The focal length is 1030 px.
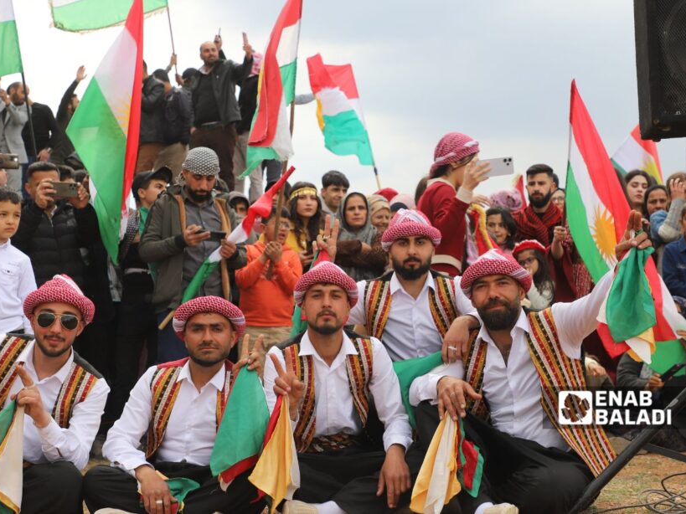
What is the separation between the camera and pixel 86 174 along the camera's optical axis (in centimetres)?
869

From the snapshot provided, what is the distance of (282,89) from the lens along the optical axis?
871cm

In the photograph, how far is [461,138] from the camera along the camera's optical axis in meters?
6.78

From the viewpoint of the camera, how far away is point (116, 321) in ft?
26.1

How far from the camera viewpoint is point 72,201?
7605 millimetres

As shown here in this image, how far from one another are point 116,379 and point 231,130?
176 inches

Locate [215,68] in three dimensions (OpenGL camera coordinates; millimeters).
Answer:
(-1427, 2117, -11499)

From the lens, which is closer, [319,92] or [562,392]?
[562,392]

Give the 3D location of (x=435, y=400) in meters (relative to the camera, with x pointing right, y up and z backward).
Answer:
(0.49, -0.76, -5.43)

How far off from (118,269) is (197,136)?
3.80 meters

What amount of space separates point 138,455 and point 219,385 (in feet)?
1.82

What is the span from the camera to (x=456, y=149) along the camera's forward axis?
6.75 m

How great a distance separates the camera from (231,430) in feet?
17.2

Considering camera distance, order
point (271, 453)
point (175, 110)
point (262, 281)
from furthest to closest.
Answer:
1. point (175, 110)
2. point (262, 281)
3. point (271, 453)

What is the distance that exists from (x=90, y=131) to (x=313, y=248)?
1.92 metres

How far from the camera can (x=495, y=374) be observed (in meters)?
5.60

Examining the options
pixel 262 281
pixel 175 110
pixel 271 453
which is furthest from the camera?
pixel 175 110

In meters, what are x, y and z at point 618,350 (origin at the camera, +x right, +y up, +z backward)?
(1.73, -0.58, -6.43)

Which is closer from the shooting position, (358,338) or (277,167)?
(358,338)

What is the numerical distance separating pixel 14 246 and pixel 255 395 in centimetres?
280

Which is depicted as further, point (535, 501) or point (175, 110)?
point (175, 110)

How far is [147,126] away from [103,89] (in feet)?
11.9

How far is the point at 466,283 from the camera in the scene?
5.69m
